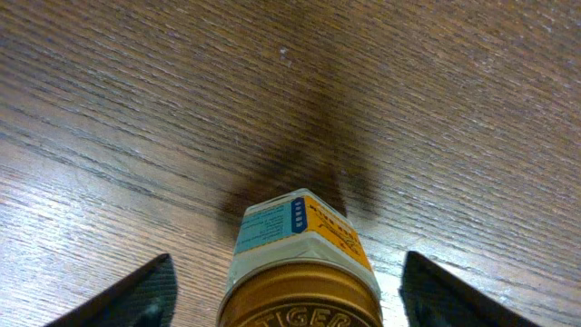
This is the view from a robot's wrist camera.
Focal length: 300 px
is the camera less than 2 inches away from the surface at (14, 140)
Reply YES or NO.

NO

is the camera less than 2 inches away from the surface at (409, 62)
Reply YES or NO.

NO

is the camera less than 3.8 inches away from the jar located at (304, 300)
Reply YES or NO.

YES

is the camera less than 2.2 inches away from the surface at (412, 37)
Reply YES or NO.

NO

